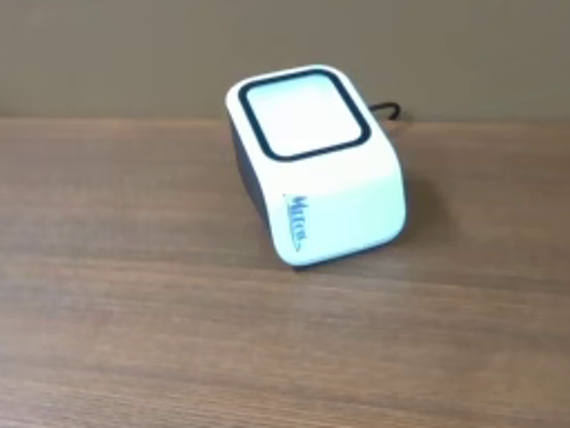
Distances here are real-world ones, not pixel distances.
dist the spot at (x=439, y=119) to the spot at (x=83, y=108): 35.0 centimetres
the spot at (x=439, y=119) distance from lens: 62.4 centimetres
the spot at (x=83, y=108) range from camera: 72.2 centimetres
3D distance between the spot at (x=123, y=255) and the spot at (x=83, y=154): 18.7 centimetres
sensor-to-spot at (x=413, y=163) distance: 56.0 centimetres
